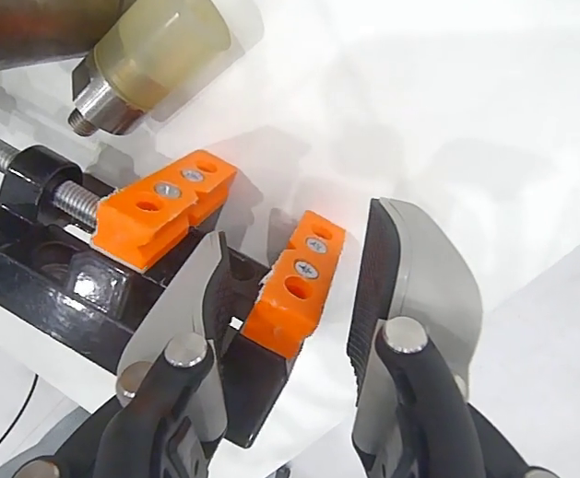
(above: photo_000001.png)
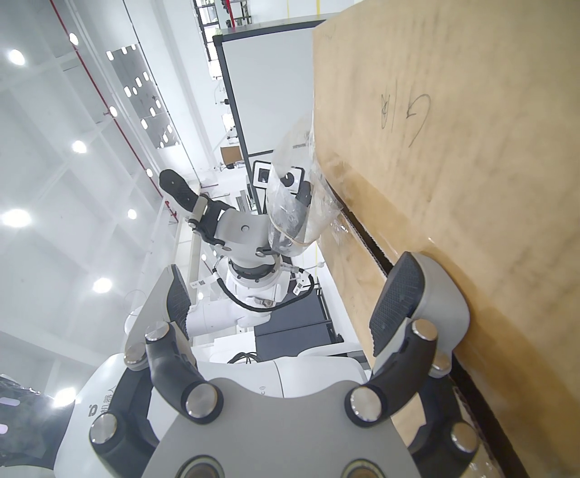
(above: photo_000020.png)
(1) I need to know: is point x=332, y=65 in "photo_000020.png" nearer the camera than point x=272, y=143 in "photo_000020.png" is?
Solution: yes
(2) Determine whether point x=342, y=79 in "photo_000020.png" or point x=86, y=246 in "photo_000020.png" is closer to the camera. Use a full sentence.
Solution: Between point x=342, y=79 in "photo_000020.png" and point x=86, y=246 in "photo_000020.png", the one more in the foreground is point x=342, y=79 in "photo_000020.png".
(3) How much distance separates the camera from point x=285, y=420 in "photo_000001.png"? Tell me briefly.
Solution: Point x=285, y=420 in "photo_000001.png" sits 20.7 cm from the camera.
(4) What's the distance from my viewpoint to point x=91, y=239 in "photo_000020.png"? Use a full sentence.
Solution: The camera sees point x=91, y=239 in "photo_000020.png" at a depth of 408.6 cm.
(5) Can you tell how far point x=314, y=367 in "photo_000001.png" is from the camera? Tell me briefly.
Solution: The camera is separated from point x=314, y=367 in "photo_000001.png" by 18.8 cm.
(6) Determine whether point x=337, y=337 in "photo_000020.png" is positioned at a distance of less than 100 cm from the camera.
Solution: no
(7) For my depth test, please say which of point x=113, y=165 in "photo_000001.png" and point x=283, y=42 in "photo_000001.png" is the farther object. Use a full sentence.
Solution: As for point x=113, y=165 in "photo_000001.png" and point x=283, y=42 in "photo_000001.png", the farther away is point x=113, y=165 in "photo_000001.png".
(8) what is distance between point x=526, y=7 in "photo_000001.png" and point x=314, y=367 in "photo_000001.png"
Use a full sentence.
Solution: Measured point to point, point x=526, y=7 in "photo_000001.png" and point x=314, y=367 in "photo_000001.png" are 14.7 cm apart.
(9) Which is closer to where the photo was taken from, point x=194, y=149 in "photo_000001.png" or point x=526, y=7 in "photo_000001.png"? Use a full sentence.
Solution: Point x=194, y=149 in "photo_000001.png" and point x=526, y=7 in "photo_000001.png" differ in depth, and the closer of them is point x=526, y=7 in "photo_000001.png".
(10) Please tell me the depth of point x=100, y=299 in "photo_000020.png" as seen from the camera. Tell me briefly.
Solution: Point x=100, y=299 in "photo_000020.png" sits 399.6 cm from the camera.
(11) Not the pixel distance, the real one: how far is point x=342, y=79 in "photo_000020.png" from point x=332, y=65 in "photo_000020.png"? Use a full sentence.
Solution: The estimated distance from point x=332, y=65 in "photo_000020.png" to point x=342, y=79 in "photo_000020.png" is 2.3 cm.
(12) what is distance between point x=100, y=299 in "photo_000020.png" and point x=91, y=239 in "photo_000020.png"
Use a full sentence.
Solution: The straight-line distance between point x=100, y=299 in "photo_000020.png" and point x=91, y=239 in "photo_000020.png" is 116.6 cm.
